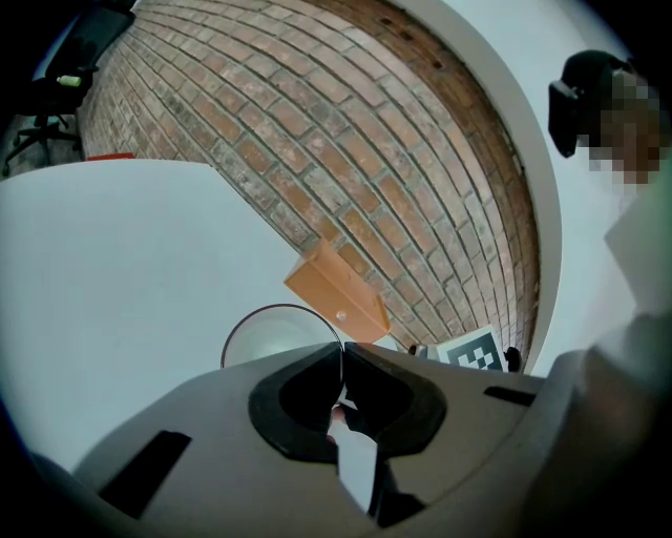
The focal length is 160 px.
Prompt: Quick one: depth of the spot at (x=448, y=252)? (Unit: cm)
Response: 39.2 centimeters

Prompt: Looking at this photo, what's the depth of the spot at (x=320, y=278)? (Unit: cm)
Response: 27.1 centimeters

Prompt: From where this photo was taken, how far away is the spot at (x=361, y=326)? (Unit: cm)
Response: 31.3 centimeters

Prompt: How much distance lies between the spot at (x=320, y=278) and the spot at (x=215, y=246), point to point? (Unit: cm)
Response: 17.4 centimeters

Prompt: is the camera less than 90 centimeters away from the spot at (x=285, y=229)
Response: Yes

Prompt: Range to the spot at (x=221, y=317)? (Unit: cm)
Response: 14.8 centimeters

